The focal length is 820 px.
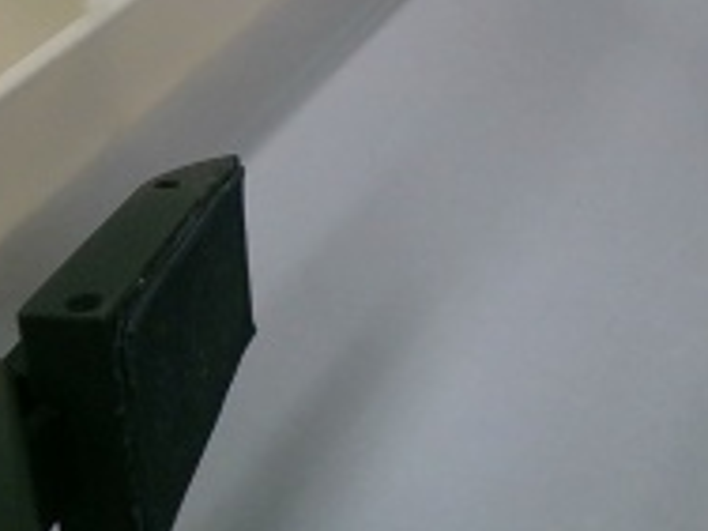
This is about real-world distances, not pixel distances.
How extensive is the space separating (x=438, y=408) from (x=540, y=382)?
0.080ft

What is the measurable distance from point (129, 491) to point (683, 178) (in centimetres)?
17.9

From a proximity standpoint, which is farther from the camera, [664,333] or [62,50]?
[664,333]

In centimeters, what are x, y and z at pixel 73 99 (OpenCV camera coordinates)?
(-4.7, -2.9, 14.3)

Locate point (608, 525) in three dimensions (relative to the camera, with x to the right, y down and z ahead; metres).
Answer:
(0.052, 0.053, 0.167)

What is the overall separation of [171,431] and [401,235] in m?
0.112

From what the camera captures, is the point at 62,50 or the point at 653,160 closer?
the point at 62,50

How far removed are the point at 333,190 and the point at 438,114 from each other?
3.7 centimetres

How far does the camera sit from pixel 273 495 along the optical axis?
159mm

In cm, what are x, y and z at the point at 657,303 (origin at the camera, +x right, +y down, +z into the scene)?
(7.4, 0.9, 19.3)

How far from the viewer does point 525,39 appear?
0.222m

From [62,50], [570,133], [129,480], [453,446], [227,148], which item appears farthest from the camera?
[570,133]

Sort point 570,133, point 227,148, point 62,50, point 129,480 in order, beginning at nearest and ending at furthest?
1. point 129,480
2. point 62,50
3. point 227,148
4. point 570,133

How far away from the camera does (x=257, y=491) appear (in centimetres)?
15.9

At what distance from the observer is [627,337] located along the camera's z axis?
187mm

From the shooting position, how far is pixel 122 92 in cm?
16.0

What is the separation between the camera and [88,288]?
0.076m

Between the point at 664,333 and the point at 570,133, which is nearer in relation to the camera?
the point at 664,333

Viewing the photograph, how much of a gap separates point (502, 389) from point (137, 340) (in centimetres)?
11.6

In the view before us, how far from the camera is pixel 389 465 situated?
0.541 feet

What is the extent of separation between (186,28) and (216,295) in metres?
0.089

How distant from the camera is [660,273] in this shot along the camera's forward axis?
196 millimetres

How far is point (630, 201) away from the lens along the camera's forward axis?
0.670 feet
